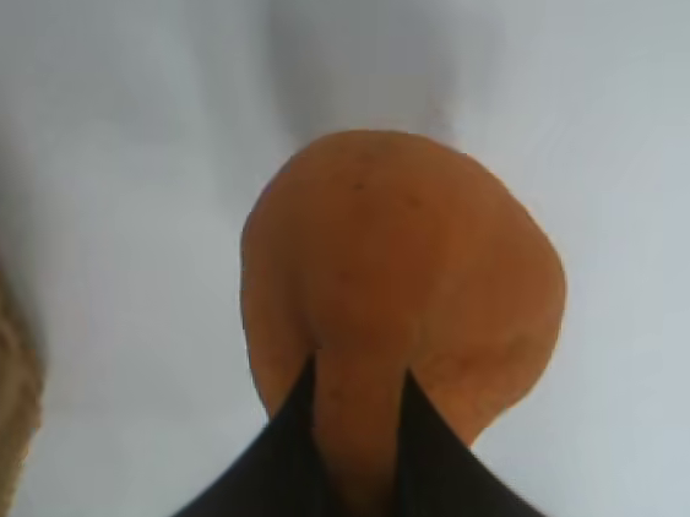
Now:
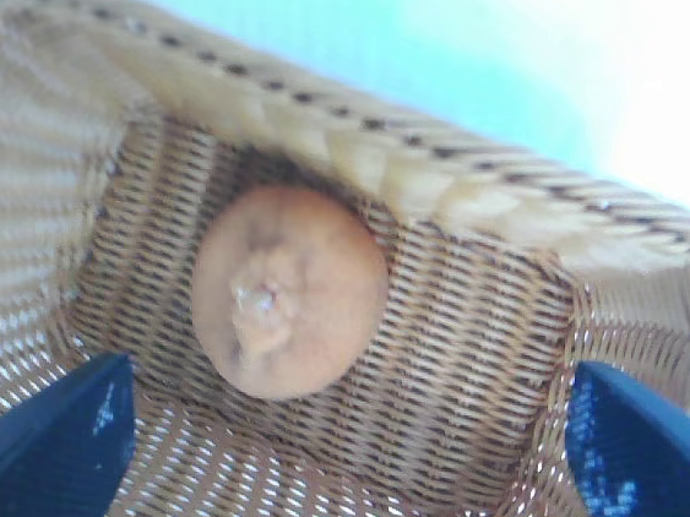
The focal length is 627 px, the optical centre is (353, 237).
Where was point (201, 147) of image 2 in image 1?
out of view
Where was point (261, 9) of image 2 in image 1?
out of view
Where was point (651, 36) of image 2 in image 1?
out of view
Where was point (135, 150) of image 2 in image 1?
out of view
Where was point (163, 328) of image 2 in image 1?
out of view
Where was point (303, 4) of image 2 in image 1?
out of view
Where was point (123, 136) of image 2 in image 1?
out of view
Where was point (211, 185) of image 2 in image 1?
out of view
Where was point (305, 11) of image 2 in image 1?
out of view
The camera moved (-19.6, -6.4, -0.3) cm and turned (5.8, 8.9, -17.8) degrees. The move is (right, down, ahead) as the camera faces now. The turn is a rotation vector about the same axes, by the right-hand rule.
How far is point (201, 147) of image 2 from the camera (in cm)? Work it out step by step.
Match in image 1: out of view, so can't triangulate
Depth: about 29.2 cm
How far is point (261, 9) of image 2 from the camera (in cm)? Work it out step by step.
Match in image 1: out of view, so can't triangulate
Depth: about 29.4 cm
